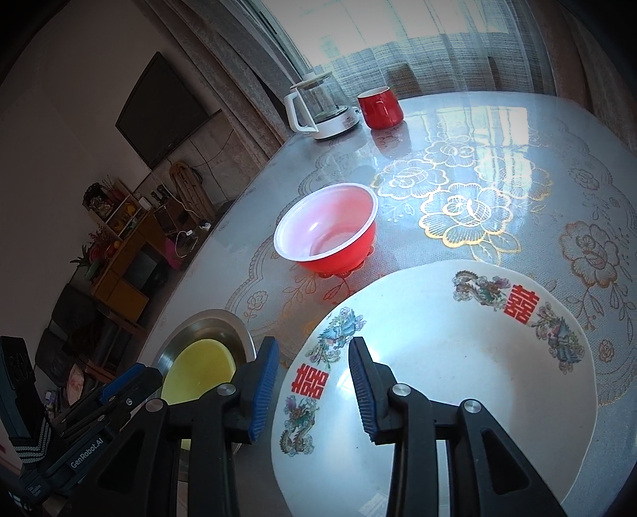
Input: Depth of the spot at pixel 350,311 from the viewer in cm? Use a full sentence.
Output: The depth of the spot at pixel 350,311 is 16.7 cm.
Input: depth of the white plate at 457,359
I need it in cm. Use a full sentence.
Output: The photo places the white plate at 457,359 at a depth of 13.5 cm.
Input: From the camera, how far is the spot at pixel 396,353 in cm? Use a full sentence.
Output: From the viewpoint of this photo, the spot at pixel 396,353 is 15.5 cm away.
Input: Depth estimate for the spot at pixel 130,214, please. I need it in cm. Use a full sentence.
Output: Measured from the camera, the spot at pixel 130,214 is 224.4 cm away.
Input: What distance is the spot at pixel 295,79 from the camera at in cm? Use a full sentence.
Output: The estimated depth of the spot at pixel 295,79 from the camera is 77.6 cm.
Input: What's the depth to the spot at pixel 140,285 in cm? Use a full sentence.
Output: The range from the camera to the spot at pixel 140,285 is 240.1 cm.
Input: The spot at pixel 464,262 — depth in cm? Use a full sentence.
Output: Seen from the camera, the spot at pixel 464,262 lies at a depth of 14.3 cm.
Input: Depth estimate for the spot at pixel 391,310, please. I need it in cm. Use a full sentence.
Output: In this image, the depth of the spot at pixel 391,310 is roughly 15.9 cm.
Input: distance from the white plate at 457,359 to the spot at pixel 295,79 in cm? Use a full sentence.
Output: The white plate at 457,359 and the spot at pixel 295,79 are 110.6 cm apart.
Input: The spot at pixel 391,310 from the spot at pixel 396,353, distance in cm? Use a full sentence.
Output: The estimated distance from the spot at pixel 396,353 to the spot at pixel 391,310 is 3.0 cm.
